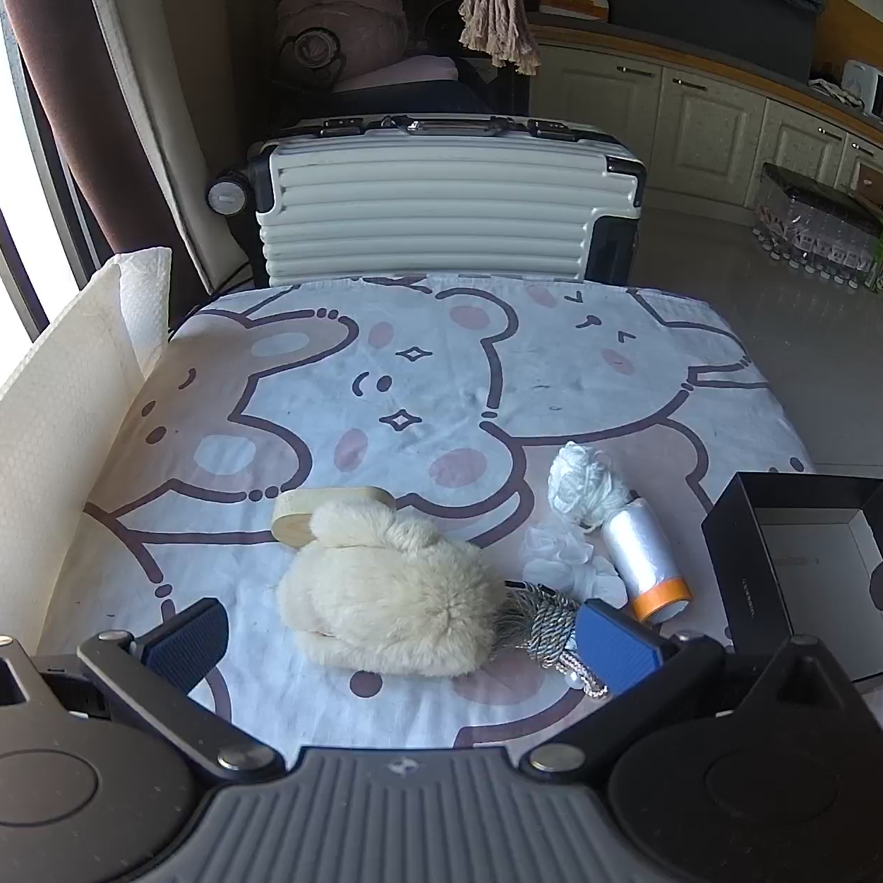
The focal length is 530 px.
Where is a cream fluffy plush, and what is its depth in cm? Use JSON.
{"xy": [381, 594], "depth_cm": 28.6}
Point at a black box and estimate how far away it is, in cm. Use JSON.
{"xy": [797, 546], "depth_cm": 36.4}
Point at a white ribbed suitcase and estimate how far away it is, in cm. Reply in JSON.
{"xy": [369, 193], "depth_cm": 55.0}
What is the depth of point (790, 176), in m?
0.997
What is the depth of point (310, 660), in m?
0.334
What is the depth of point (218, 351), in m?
0.571
